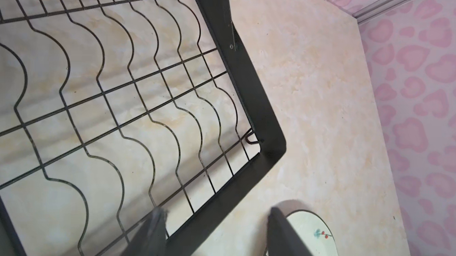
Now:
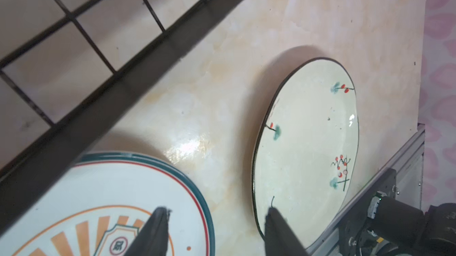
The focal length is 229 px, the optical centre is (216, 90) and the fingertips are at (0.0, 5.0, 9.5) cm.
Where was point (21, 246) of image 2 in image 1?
out of view
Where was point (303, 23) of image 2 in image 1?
[289, 184]
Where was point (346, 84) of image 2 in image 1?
[325, 231]
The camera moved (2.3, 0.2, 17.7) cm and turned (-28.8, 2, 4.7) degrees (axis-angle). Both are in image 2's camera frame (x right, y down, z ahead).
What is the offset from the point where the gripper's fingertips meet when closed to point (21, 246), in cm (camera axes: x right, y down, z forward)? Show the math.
Same point in image 1: out of view, so can't triangulate
Estimated depth: about 12.4 cm
Right of the camera: about -10.6 cm
Down from the camera: about 8.0 cm
Offset = (right, down, depth) - fingertips = (-10.6, 8.0, 12.4) - (0.0, 5.0, 9.5) = (-10.6, 3.0, 2.9) cm
If I closed now, would that point be between the fingertips? no
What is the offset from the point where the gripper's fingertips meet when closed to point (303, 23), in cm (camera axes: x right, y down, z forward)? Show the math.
Same point in image 1: (289, 184)
Lens distortion: small, but non-square pixels can throw off triangulation
Estimated depth: about 24.9 cm
Right of the camera: about 9.5 cm
Down from the camera: about -6.8 cm
Offset = (right, down, depth) - fingertips = (9.5, -6.8, 24.9) - (0.0, 5.0, 9.5) = (9.5, -11.8, 15.4) cm
If I closed now, would that point be between the fingertips? no
